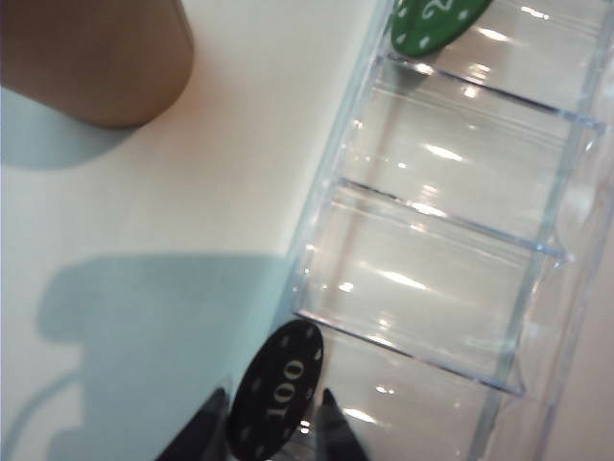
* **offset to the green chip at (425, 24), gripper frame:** Right: 4 centimetres, up: 7 centimetres, forward: 8 centimetres.
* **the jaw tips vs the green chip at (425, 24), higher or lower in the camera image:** Lower.
